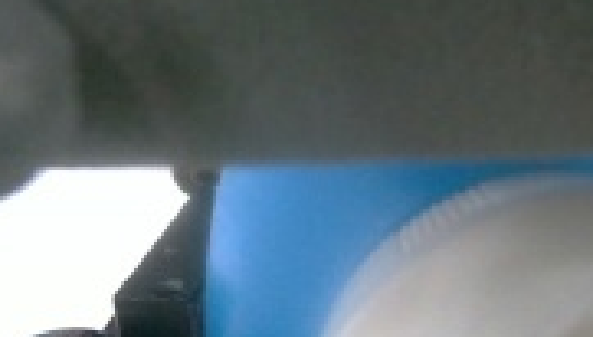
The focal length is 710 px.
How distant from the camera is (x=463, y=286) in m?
0.060

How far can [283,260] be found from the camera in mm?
79

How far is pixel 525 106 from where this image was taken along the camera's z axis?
48 mm

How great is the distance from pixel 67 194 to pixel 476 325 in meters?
0.291

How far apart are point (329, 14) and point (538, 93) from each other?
0.015 metres

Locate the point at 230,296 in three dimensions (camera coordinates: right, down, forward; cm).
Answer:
(-0.7, 1.5, 8.4)

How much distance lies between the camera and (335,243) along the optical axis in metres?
0.075

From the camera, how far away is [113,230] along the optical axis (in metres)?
0.324

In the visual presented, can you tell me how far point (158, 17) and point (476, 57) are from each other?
0.068ft

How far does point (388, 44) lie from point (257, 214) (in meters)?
0.040

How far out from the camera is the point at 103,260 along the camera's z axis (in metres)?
0.325

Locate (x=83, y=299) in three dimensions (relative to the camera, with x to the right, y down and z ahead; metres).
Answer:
(-0.091, 0.057, 0.326)

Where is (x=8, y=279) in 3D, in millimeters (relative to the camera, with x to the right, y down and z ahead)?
(-123, 48, 327)

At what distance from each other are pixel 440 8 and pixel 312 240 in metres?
0.037

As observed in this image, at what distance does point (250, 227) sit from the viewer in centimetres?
8.2

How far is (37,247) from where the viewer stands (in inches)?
12.84

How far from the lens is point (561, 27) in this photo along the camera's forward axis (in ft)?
0.147

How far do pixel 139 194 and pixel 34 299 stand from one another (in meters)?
0.064
